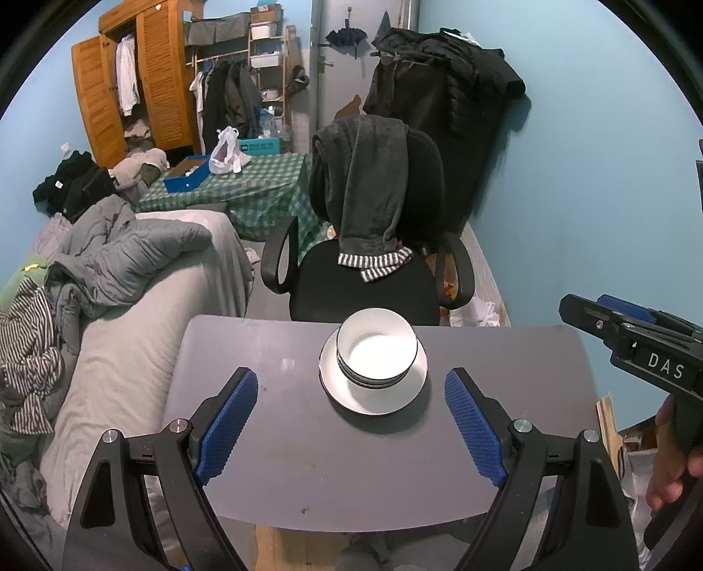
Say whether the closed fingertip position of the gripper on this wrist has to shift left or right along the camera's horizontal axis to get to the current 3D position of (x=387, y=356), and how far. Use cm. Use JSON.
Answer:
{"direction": "right", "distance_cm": 5.1}

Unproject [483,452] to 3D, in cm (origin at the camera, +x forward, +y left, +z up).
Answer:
(7.6, -4.7, -5.6)

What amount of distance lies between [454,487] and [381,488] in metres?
0.127

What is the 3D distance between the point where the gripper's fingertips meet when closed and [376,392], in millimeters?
284

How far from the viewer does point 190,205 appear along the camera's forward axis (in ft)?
4.439

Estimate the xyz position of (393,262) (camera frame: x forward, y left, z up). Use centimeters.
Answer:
(90.1, -14.4, 11.5)

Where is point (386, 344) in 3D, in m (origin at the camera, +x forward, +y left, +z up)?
(0.375, -0.051, -0.067)

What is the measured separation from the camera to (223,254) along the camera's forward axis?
1.076 m

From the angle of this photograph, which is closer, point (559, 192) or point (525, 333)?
point (525, 333)

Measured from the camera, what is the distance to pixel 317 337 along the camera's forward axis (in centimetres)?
50.0

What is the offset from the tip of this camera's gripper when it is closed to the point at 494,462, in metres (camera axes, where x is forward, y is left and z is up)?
(-0.063, -0.048, -0.020)

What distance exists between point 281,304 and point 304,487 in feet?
3.603

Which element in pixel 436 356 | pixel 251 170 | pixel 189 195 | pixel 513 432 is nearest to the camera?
pixel 513 432

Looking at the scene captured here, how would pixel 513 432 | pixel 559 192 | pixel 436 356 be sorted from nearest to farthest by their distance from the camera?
pixel 513 432 < pixel 436 356 < pixel 559 192

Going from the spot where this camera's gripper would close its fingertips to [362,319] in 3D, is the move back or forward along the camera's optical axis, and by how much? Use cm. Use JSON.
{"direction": "forward", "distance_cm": 26.2}

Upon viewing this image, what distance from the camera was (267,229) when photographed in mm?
1540

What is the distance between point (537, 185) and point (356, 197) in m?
0.623

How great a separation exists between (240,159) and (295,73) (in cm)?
86.6

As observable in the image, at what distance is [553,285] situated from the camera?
0.653 m

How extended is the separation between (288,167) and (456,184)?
100.7 cm

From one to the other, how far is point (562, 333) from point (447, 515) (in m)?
0.520

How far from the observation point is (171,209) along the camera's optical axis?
1342mm

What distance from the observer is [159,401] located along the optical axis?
631mm

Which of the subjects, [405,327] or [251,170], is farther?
[251,170]

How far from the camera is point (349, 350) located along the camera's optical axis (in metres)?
0.369

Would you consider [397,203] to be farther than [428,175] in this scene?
Yes

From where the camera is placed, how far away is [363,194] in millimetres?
843
